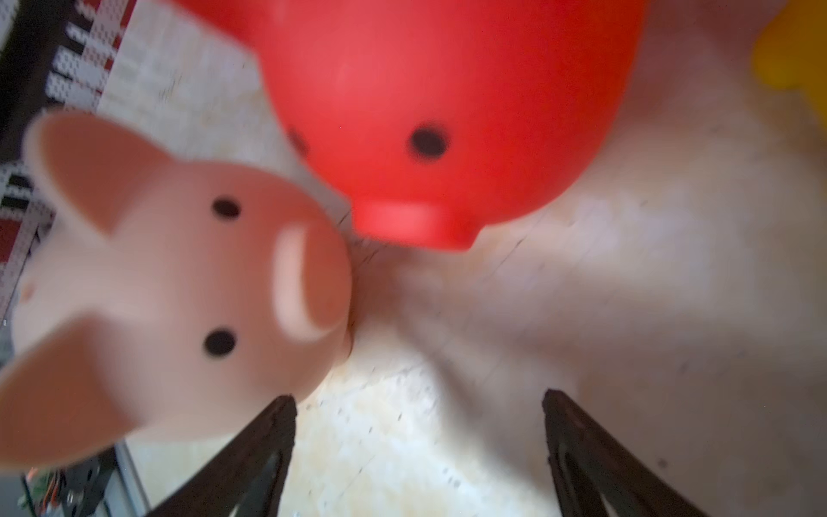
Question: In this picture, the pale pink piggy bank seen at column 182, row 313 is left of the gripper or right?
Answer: Left.

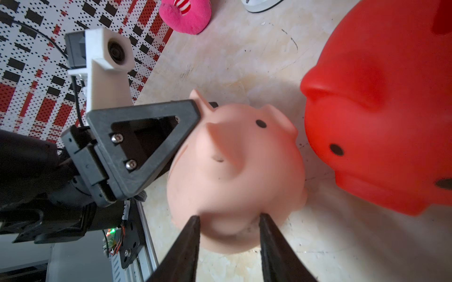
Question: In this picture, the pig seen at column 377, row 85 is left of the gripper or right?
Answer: Right.

